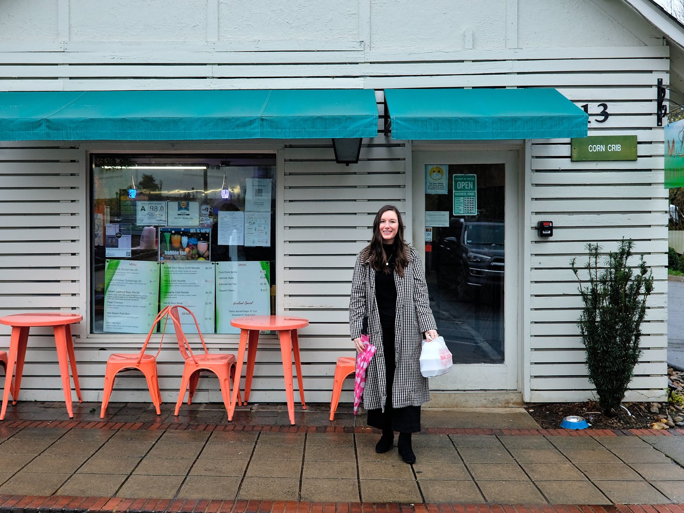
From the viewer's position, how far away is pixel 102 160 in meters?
6.85

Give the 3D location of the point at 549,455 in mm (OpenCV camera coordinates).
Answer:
(1682, 1614, 5268)

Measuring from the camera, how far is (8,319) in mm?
6083

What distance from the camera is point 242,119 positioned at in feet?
18.4

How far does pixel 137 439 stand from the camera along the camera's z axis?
18.0 feet

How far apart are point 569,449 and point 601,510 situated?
116 centimetres

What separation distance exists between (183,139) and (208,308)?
201 cm

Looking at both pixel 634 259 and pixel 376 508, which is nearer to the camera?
pixel 376 508

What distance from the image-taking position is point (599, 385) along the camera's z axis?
6.18 m

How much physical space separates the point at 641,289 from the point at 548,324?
3.26ft

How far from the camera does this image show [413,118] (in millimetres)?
5560

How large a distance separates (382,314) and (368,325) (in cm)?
14

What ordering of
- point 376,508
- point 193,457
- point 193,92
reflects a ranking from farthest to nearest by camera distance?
point 193,92 → point 193,457 → point 376,508

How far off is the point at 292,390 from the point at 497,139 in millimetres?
2912

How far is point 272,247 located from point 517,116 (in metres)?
2.79

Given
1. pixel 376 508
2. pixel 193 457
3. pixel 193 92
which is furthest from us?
pixel 193 92

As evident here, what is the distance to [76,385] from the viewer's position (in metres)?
6.49

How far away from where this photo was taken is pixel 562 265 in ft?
21.5

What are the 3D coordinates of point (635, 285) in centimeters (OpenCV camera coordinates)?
(276, 27, 612)

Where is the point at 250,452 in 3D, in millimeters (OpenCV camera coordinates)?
(-737, 1582, 5216)

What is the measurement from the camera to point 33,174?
21.8 feet

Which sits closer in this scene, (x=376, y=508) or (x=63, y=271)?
(x=376, y=508)

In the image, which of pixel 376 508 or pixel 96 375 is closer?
pixel 376 508
